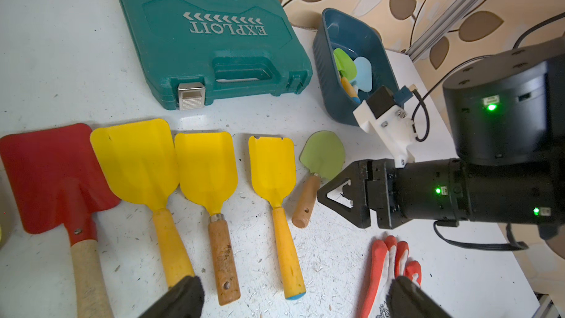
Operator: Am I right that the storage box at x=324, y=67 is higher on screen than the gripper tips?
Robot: yes
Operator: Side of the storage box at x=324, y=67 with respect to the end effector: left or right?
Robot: right
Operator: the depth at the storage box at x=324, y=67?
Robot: approx. 40.8 centimeters
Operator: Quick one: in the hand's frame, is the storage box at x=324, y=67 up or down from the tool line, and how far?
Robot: up by 7.1 centimeters
